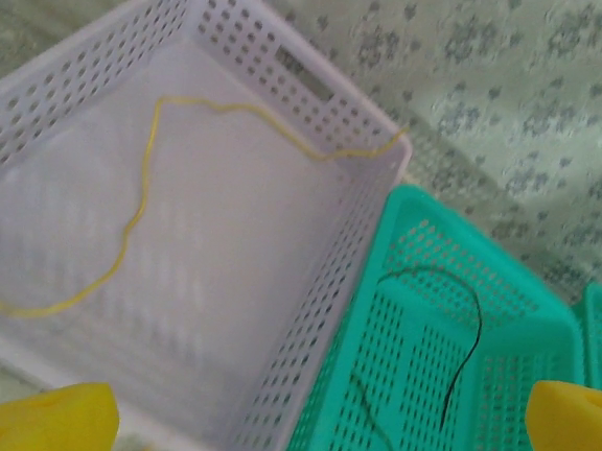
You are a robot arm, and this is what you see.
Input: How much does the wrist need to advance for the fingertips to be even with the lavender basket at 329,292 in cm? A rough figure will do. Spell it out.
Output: twenty-one centimetres
